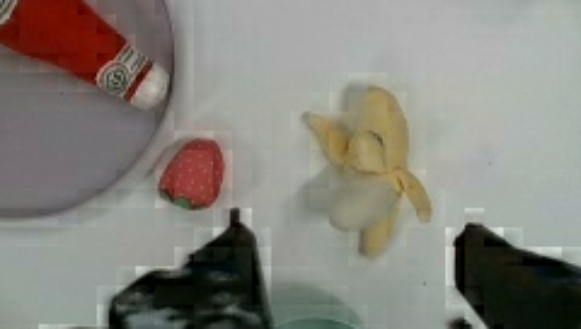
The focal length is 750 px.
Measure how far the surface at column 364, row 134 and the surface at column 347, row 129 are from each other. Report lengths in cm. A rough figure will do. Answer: As the crow flies, the surface at column 364, row 134 to the surface at column 347, row 129 is 2 centimeters.
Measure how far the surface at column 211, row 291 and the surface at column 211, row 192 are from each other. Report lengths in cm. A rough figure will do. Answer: As the crow flies, the surface at column 211, row 291 to the surface at column 211, row 192 is 42 centimeters.
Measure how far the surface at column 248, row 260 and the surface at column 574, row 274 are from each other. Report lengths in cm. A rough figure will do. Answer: As the crow flies, the surface at column 248, row 260 to the surface at column 574, row 274 is 6 centimeters.
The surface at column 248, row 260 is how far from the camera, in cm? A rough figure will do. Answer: In this image, the depth of the surface at column 248, row 260 is roughly 14 centimeters.
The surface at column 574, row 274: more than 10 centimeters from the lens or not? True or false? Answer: true
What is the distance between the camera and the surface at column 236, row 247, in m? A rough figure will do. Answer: Looking through the camera, the surface at column 236, row 247 is about 0.15 meters away.
